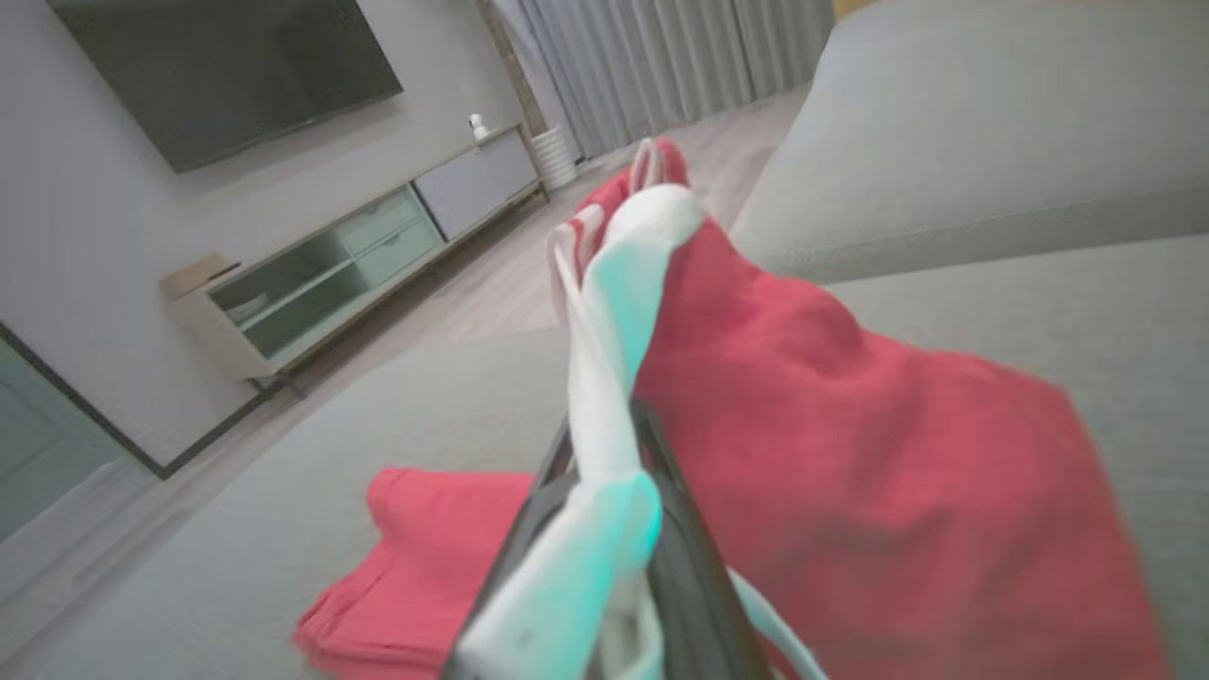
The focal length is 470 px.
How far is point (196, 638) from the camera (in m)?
0.260
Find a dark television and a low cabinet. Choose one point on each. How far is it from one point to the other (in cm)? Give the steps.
Dark television: at (227, 67), depth ≈ 175.8 cm
Low cabinet: at (359, 255), depth ≈ 194.2 cm
Difference across the image ≈ 84.7 cm
Depth difference = 194.2 - 175.8 = 18.4 cm
Distance = √(difference across the image² + depth difference²) = √(84.7² + 18.4²) = 86.7 cm
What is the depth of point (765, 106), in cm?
277.0
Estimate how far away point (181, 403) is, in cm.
168.7
